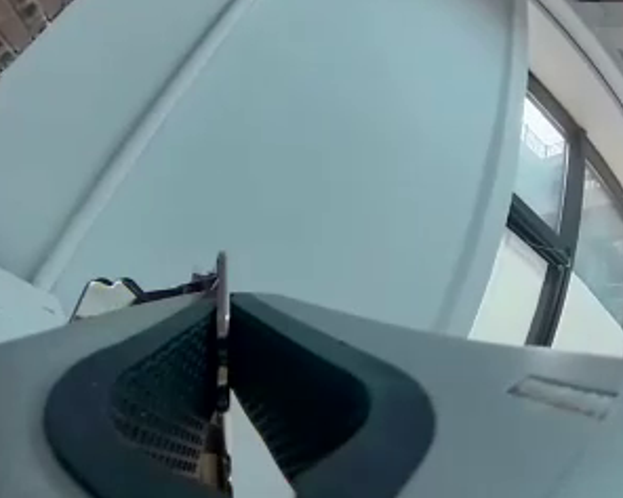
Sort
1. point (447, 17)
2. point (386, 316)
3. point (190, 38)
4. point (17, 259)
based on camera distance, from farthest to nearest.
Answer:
point (447, 17) > point (386, 316) > point (190, 38) > point (17, 259)

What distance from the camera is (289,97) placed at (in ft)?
2.364

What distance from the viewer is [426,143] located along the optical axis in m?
0.889

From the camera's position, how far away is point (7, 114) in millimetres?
454

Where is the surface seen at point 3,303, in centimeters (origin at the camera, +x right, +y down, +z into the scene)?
(-48.6, 13.5, 39.3)

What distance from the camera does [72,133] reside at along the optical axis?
0.523m

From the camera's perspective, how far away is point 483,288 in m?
0.983

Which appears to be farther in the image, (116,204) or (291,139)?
(291,139)

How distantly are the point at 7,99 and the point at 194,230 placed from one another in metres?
0.546

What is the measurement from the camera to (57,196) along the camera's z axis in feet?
1.718

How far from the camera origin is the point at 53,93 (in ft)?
1.620

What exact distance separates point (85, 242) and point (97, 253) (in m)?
0.035

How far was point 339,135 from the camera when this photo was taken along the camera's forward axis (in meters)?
0.778

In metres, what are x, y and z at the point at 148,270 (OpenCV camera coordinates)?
(-0.329, 0.059, 0.620)

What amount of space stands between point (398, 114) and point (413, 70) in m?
0.174

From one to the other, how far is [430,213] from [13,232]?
1.016m

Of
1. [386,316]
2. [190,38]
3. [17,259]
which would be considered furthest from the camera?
[386,316]

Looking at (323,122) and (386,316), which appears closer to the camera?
(323,122)

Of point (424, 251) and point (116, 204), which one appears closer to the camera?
point (116, 204)

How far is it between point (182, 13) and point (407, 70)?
67.7cm

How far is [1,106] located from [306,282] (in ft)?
2.711

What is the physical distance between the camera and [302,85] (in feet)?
2.405

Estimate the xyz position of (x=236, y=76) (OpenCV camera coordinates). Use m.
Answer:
(-0.165, -0.405, 0.666)
